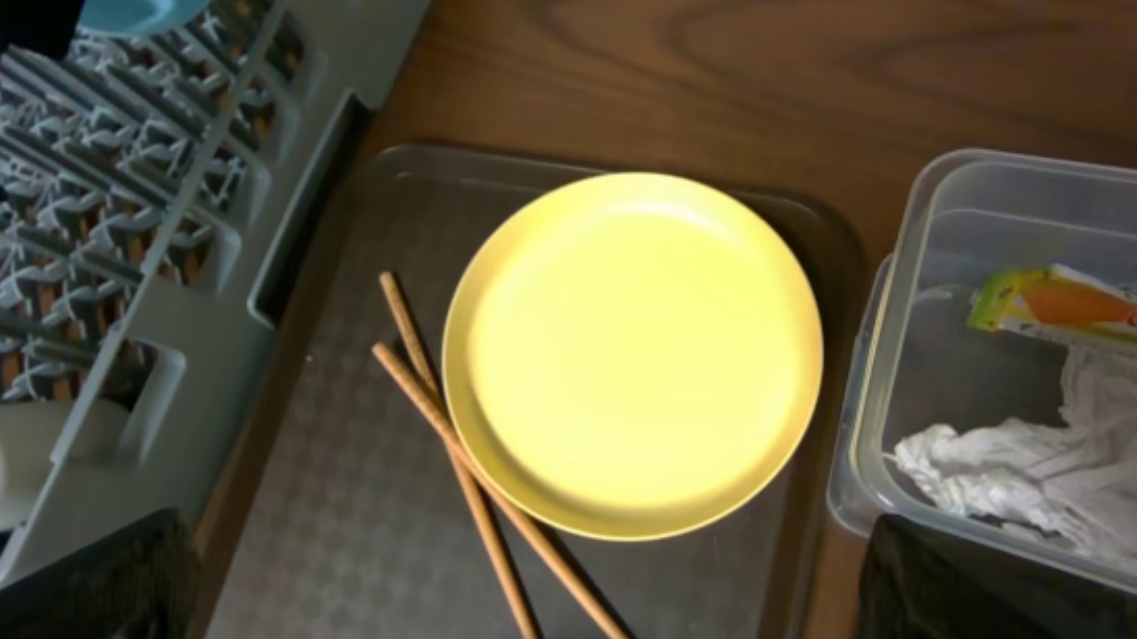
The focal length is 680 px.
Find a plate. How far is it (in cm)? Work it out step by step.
Pixel: (635, 326)
Opposite edges: (445, 355), (822, 355)
Size in the image = 822 - 445 = 377 px
Actual size: about 18.6 cm
Distance = focal length * actual size / size in the image = 680 * 18.6 / 377 = 33.5 cm
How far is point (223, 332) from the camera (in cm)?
37.0
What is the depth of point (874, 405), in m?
0.22
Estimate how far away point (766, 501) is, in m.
0.31
